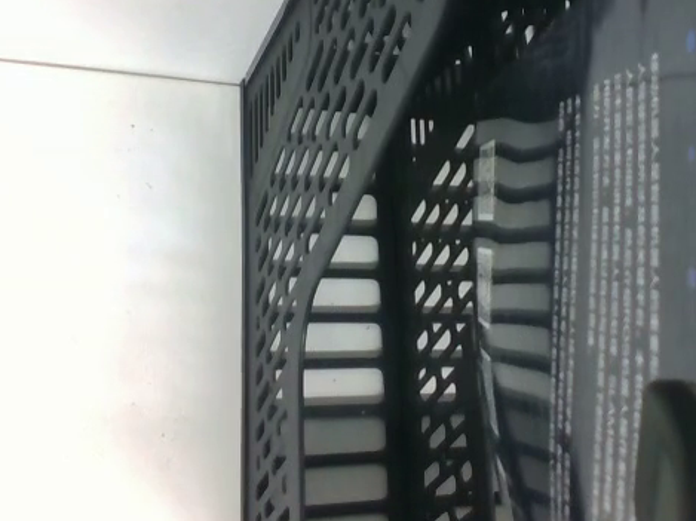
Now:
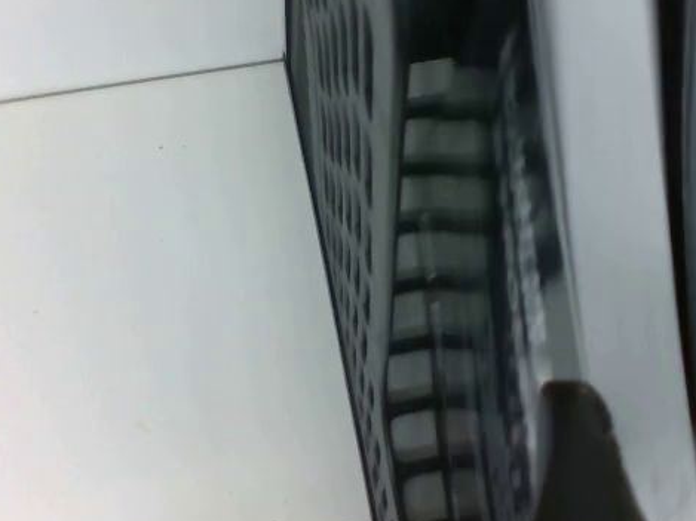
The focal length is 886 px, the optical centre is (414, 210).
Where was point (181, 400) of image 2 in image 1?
[99, 334]
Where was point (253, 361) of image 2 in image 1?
[164, 315]
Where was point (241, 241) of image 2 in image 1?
[173, 220]
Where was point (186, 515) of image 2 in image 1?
[84, 427]
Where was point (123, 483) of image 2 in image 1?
[37, 391]
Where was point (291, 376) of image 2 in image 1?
[193, 333]
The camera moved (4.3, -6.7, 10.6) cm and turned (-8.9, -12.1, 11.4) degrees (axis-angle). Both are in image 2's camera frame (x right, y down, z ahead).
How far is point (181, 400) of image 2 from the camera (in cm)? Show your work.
In image 1: (99, 334)
Lens distortion: small
With the camera's turn undone = (99, 334) rotated by (8.9, 12.1, -11.4) degrees = (315, 232)
Parallax in y = 232 − 400 = -168 px
Pixels from centre = 232 − 210 = 22 px
Depth = (focal length × move down − pixels from centre × move ahead) / parallax = (886 × (-6.7) − 22 × 10.6) / (-168) = (-5936.2 − 233.2) / (-168) = -6169.4 / (-168) = 36.7 cm
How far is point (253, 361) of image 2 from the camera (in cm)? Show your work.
In image 1: (164, 315)
Lens distortion: small
With the camera's turn undone = (164, 315) rotated by (8.9, 12.1, -11.4) degrees = (369, 203)
Parallax in y = 203 − 361 = -158 px
Pixels from centre = 203 − 210 = -7 px
Depth = (focal length × move down − pixels from centre × move ahead) / parallax = (886 × (-6.7) − (-7) × 10.6) / (-158) = (-5936.2 − (-74.2)) / (-158) = -5862 / (-158) = 37.1 cm
